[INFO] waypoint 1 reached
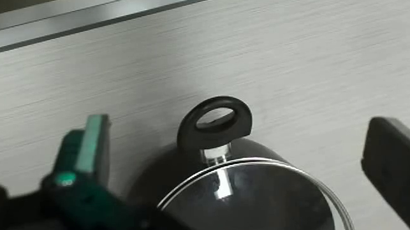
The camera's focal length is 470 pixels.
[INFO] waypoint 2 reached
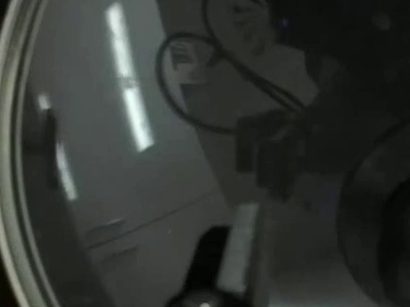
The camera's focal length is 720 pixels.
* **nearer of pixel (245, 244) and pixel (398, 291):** Pixel (245, 244)
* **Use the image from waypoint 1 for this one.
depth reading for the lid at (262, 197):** 541mm
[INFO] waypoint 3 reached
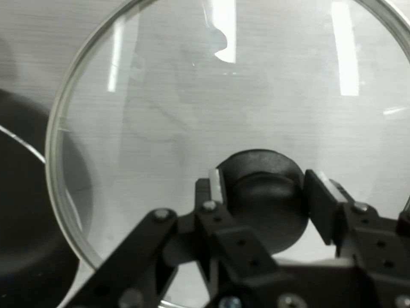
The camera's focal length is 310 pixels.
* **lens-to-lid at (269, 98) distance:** 381mm
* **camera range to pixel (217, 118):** 378mm
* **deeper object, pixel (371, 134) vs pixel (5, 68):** Pixel (371, 134)
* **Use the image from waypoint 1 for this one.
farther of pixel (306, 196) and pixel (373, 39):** Pixel (373, 39)
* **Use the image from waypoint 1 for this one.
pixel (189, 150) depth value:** 511mm
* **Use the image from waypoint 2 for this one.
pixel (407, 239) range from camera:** 153mm
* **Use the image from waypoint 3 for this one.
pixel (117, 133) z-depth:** 360mm
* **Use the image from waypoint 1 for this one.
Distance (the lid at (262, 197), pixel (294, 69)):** 180mm
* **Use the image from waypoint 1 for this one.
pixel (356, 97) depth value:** 664mm
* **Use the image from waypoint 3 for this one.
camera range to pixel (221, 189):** 142mm
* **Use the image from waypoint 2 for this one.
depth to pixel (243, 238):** 139mm
